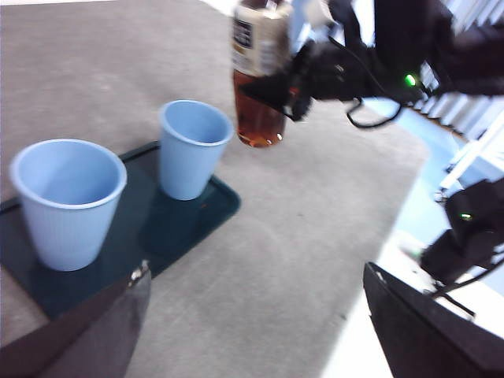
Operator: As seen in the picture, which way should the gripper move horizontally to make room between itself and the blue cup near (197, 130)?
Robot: right
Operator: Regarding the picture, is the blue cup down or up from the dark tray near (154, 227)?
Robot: up
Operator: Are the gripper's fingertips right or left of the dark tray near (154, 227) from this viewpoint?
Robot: right
